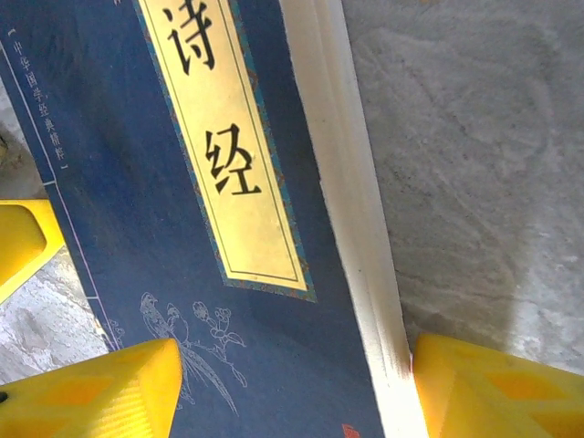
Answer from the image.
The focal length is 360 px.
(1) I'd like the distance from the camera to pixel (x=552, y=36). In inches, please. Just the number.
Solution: 2.5
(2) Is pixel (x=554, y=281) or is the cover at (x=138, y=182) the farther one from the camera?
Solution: cover at (x=138, y=182)
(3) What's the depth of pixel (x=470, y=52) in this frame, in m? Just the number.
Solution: 0.070
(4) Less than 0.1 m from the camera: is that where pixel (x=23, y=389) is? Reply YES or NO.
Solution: YES.
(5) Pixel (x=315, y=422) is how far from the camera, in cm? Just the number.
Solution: 10.4
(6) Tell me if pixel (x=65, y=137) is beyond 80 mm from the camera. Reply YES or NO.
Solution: YES.
